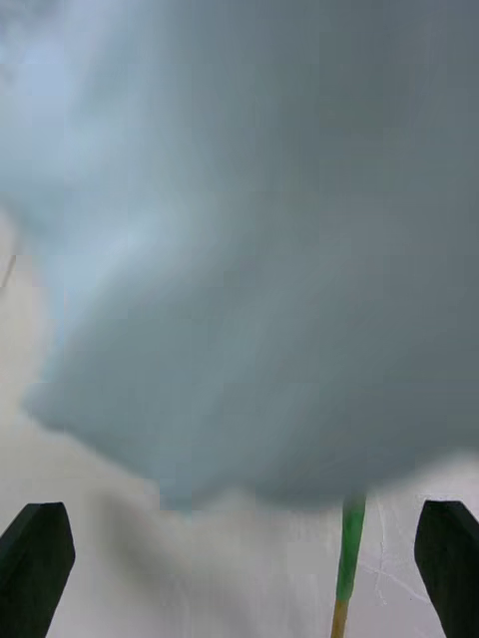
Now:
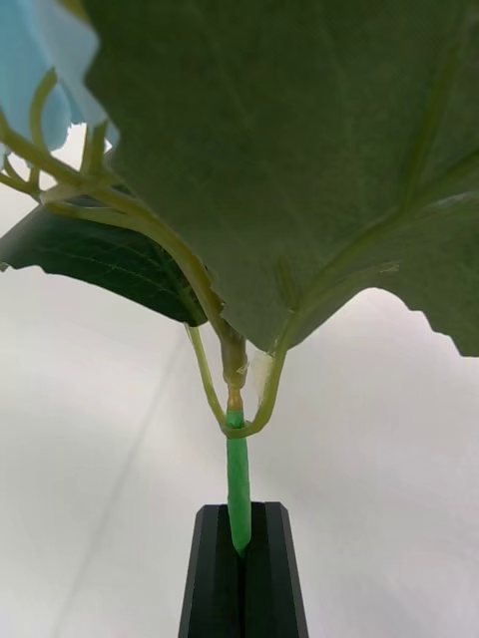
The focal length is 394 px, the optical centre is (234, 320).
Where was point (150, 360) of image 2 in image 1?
out of view
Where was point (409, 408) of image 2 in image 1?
out of view
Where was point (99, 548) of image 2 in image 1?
out of view
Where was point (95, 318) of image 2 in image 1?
out of view
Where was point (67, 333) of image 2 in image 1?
out of view
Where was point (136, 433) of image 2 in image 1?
out of view
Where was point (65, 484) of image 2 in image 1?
out of view
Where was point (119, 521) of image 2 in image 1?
out of view
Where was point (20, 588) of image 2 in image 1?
out of view
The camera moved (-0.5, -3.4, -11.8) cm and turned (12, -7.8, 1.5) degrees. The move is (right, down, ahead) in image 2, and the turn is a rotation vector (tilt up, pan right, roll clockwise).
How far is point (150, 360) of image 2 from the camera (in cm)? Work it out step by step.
Match in image 1: out of view, so can't triangulate
Depth by eye ≈ 25.1 cm
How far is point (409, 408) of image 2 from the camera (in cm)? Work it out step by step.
Match in image 1: out of view, so can't triangulate
Depth by eye ≈ 21.8 cm
